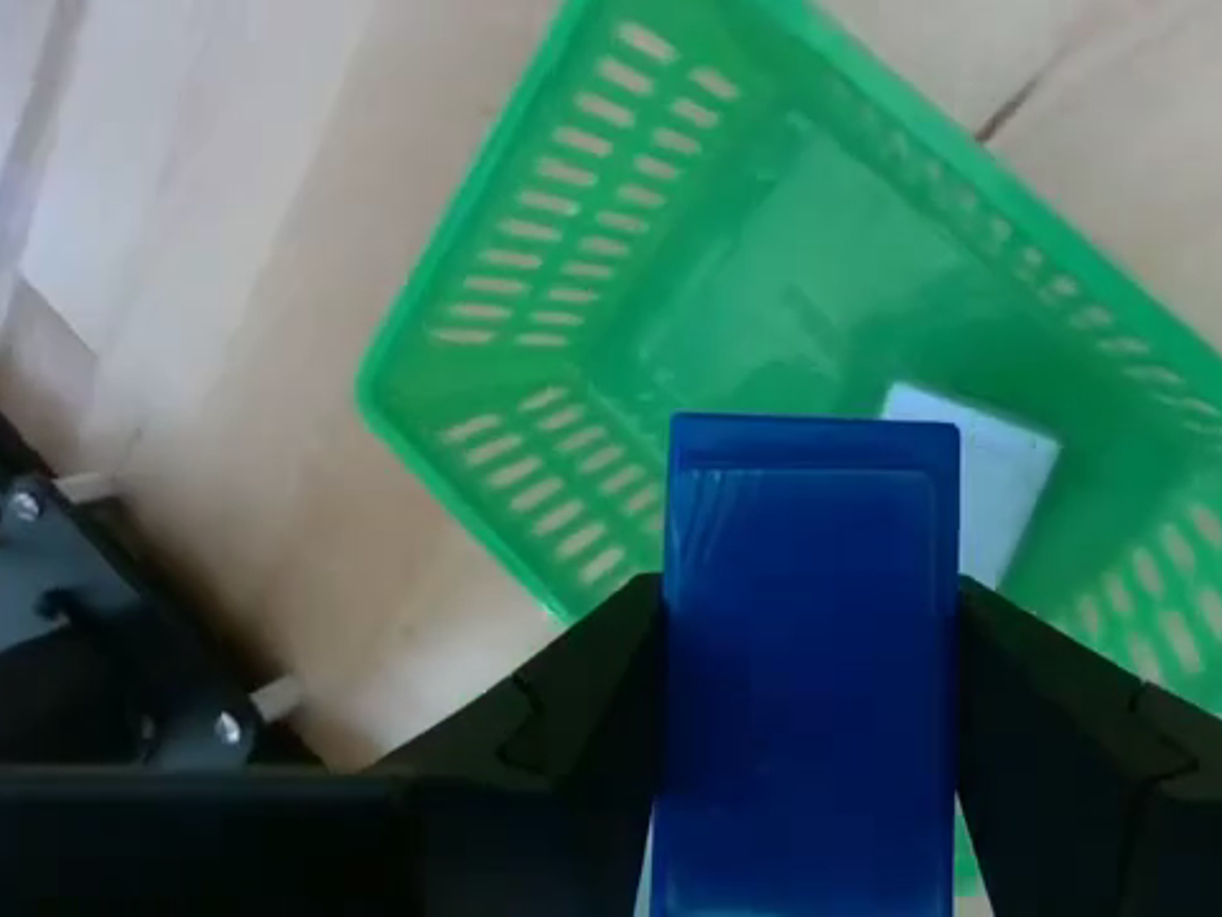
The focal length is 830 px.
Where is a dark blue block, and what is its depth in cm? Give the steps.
Pixel: (803, 813)
Opposite edges: (668, 664), (950, 671)
Apparent size = sqrt((950 - 668)^2 + (671 - 664)^2) = 282 px
True size ≈ 3.1 cm
Distance = focal length * true size / apparent size = 830 * 3.1 / 282 = 9.1 cm
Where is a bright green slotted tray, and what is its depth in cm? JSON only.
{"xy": [737, 240], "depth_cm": 19.5}
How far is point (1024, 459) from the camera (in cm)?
17.1
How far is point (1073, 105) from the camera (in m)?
0.16
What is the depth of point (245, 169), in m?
0.24
